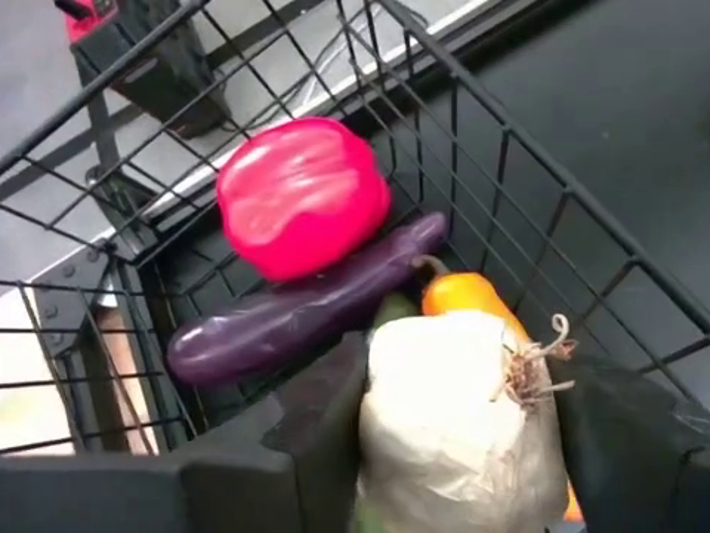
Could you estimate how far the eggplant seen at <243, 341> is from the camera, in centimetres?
24.6 cm
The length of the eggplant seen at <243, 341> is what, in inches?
5.3 in
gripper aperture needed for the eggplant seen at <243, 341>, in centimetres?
3.5 cm
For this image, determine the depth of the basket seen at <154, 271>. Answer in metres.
0.313 m
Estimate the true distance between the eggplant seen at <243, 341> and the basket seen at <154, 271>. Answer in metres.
0.112 m
